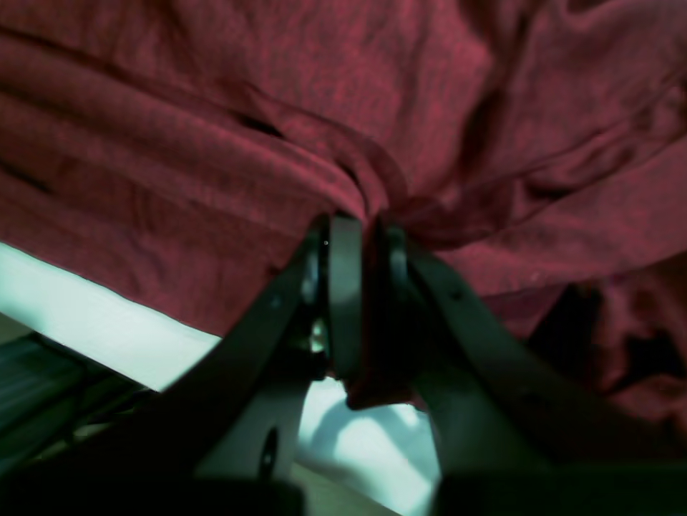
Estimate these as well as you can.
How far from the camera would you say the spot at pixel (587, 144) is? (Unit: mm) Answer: around 120 millimeters
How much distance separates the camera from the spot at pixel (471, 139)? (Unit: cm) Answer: around 12.7 centimeters
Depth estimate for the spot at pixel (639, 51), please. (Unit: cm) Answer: around 11.1 centimeters
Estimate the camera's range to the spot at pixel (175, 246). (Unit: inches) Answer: around 6.2 inches
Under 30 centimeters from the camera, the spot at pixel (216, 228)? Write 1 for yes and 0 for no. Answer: 1
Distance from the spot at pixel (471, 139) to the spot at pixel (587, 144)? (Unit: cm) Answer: around 3.6 centimeters
